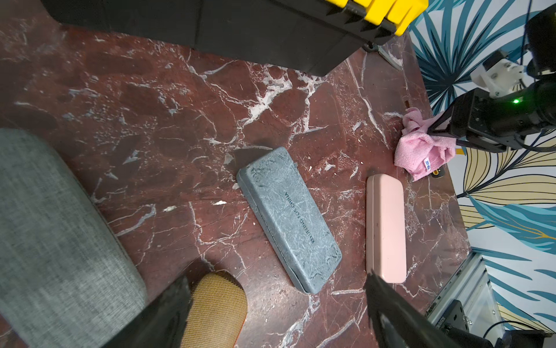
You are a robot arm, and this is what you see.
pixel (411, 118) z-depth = 423 mm
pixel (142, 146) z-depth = 193 mm
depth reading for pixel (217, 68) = 247 mm
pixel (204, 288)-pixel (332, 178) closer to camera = pixel (204, 288)
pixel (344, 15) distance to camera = 197 mm
